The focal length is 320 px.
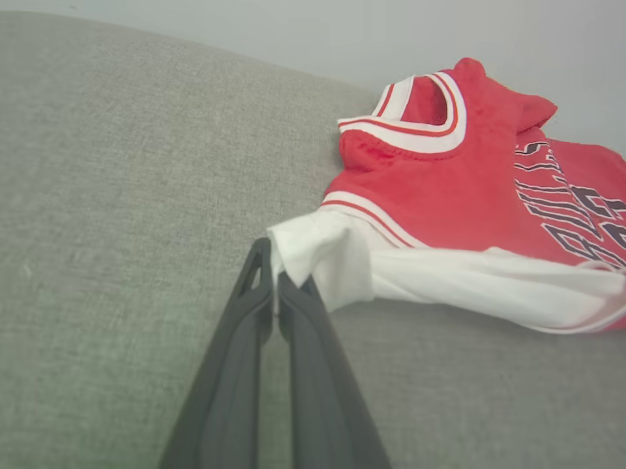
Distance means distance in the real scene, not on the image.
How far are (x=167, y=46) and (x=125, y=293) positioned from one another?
0.810 feet

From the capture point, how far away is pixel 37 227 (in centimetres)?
12.9

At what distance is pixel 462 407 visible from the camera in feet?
0.444

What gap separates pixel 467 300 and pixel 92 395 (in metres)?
0.151

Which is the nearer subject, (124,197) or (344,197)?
(124,197)

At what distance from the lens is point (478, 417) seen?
0.134m

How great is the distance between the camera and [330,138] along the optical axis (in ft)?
0.752

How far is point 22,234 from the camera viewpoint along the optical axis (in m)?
0.125

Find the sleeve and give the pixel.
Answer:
(491, 286)

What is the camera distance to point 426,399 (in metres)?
0.133

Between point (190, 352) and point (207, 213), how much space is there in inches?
2.69

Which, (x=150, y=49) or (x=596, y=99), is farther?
(x=596, y=99)

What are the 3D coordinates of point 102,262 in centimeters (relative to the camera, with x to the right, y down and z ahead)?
(-8.8, 1.2, 12.7)

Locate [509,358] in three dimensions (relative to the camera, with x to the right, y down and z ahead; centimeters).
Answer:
(9.0, 5.7, 15.5)

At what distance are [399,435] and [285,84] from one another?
258 mm

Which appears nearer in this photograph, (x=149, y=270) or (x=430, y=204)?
(x=149, y=270)

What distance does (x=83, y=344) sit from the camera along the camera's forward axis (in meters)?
0.108

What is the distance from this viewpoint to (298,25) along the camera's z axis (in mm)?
417
